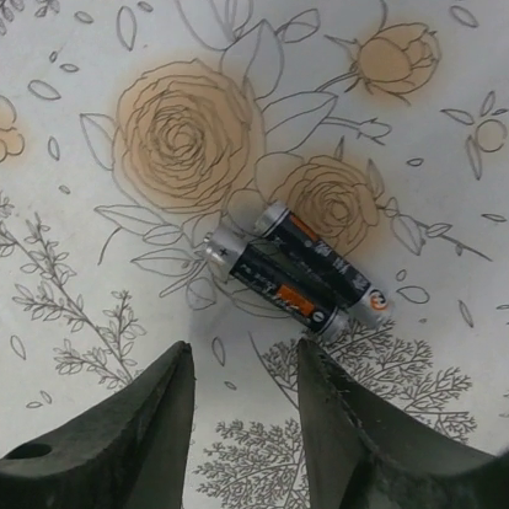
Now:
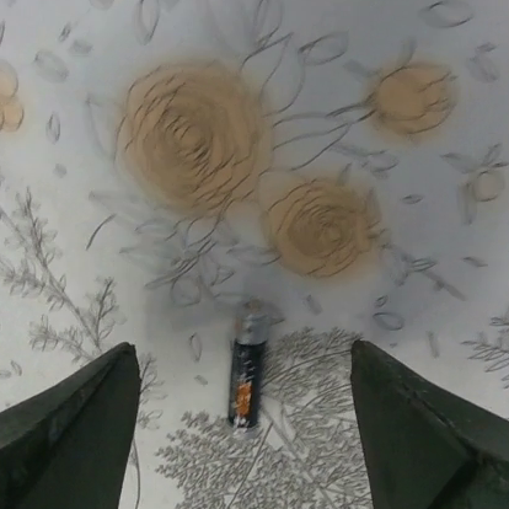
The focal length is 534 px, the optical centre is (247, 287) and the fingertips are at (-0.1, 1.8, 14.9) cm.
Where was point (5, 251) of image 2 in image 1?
[22, 279]
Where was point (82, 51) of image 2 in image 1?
[71, 71]
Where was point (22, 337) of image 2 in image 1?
[48, 364]
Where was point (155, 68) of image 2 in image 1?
[140, 75]
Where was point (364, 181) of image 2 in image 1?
[362, 151]
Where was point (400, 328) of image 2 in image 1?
[427, 301]
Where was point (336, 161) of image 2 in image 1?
[330, 136]
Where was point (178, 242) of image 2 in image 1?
[186, 244]
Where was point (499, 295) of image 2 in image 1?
out of view
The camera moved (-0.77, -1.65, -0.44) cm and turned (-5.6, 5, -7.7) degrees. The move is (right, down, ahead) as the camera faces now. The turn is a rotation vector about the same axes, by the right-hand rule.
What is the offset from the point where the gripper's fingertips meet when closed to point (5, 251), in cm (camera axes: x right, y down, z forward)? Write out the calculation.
Match in image 1: (22, 279)
Lens distortion: small
Without the rotation = (22, 279) rotated by (5.6, -5, 7.7) degrees = (-31, 190)
Parallax in y = 190 - 251 = -61 px
Pixels from centre = 190 - 287 = -97 px
Depth = (focal length × move down - pixels from centre × move ahead) / parallax = (534 × (-1.65) - (-97) × (-0.44)) / (-61) = (-881.1 - 42.68) / (-61) = -923.78 / (-61) = 15.1 cm
Right of the camera = (x - centre x) × depth / focal length = (5 - 247) × 15.1 / 534 = -6.8 cm
Down from the camera = (y - centre y) × depth / focal length = (251 - 287) × 15.1 / 534 = -1.0 cm
From the fingertips = (right, down, depth) - fingertips = (-6.8, -1.0, 15.1) - (-0.1, 1.8, 14.9) = (-6.7, -2.8, 0.2) cm
Is that point where the fingertips would close? no
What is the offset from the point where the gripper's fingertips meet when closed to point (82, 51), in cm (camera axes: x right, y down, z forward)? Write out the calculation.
Match in image 1: (71, 71)
Lens distortion: small
Without the rotation = (71, 71) rotated by (5.6, -5, 7.7) degrees = (45, -28)
Parallax in y = -28 - 51 = -79 px
Pixels from centre = -28 - 287 = -315 px
Depth = (focal length × move down - pixels from centre × move ahead) / parallax = (534 × (-1.65) - (-315) × (-0.44)) / (-79) = (-881.1 - 138.6) / (-79) = -1019.7 / (-79) = 12.9 cm
Right of the camera = (x - centre x) × depth / focal length = (82 - 247) × 12.9 / 534 = -4.0 cm
Down from the camera = (y - centre y) × depth / focal length = (51 - 287) × 12.9 / 534 = -5.7 cm
From the fingertips = (right, down, depth) - fingertips = (-4.0, -5.7, 12.9) - (-0.1, 1.8, 14.9) = (-3.9, -7.5, -2.0) cm
Is that point where the fingertips would close? no
